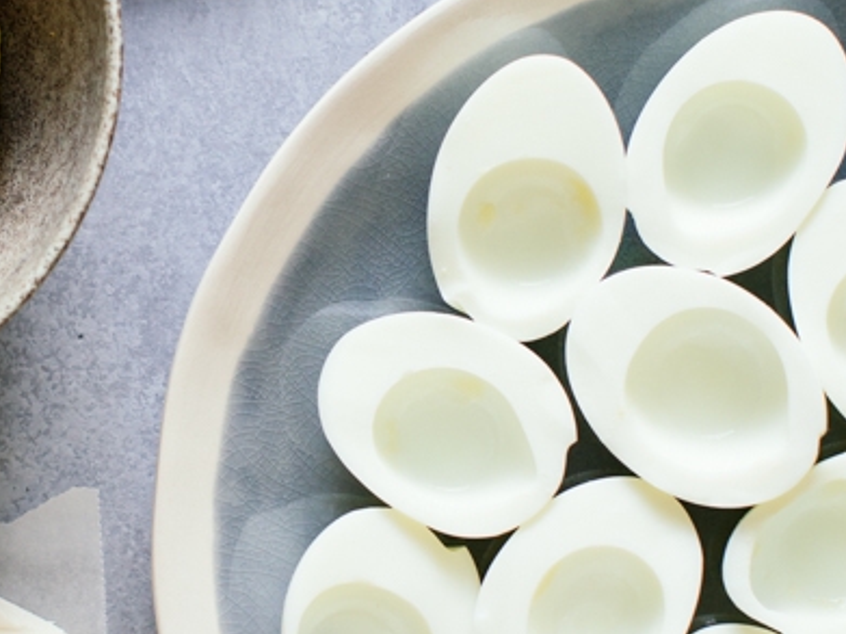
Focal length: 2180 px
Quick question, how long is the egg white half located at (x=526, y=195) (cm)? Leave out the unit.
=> 5.8
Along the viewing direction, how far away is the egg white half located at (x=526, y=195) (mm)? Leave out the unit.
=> 460
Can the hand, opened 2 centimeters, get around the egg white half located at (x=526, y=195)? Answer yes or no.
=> no
